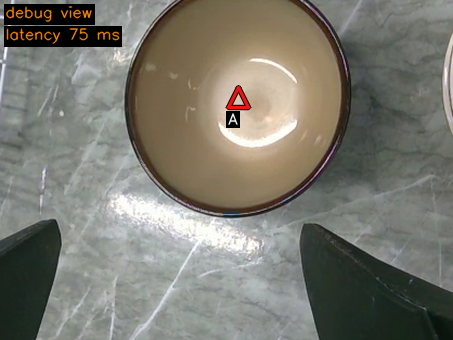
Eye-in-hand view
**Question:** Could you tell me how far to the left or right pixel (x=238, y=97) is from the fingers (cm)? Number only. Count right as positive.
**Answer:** 3.2

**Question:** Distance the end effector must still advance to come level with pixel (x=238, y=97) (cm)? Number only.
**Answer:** 11.6

